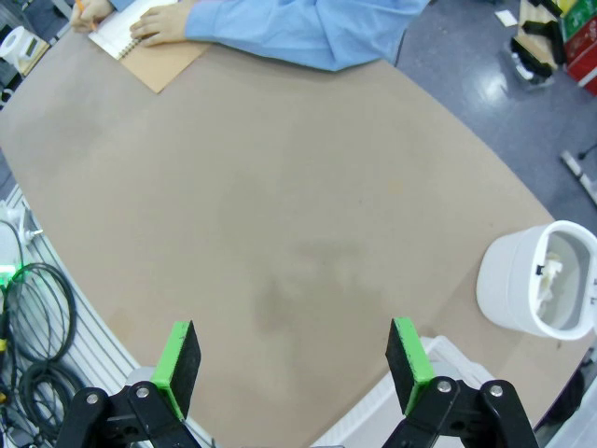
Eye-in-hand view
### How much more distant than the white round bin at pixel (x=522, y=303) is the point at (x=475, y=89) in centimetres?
Relative to the camera, the point at (x=475, y=89) is deeper than the white round bin at pixel (x=522, y=303) by 109.4 centimetres.

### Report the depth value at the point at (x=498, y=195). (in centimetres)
The scene depth at the point at (x=498, y=195) is 44.4 centimetres.

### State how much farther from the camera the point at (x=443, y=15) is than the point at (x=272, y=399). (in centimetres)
In this image, the point at (x=443, y=15) is behind the point at (x=272, y=399) by roughly 105.0 centimetres.

